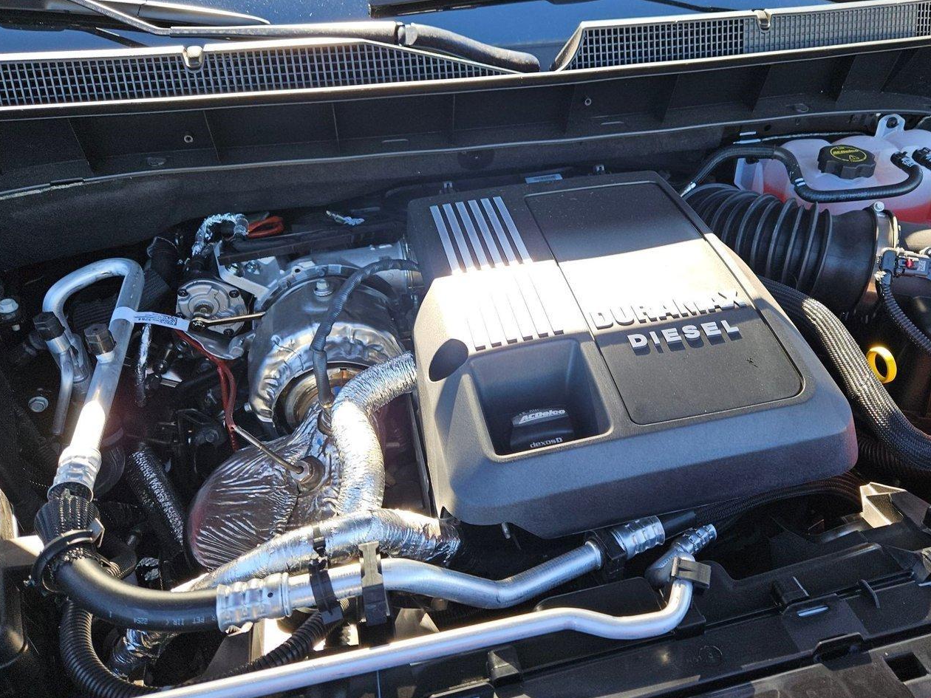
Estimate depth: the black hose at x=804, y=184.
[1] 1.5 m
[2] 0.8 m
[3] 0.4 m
1
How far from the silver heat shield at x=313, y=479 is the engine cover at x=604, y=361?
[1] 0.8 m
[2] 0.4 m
2
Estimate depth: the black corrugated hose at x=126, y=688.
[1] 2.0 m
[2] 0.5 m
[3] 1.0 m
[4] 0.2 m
3
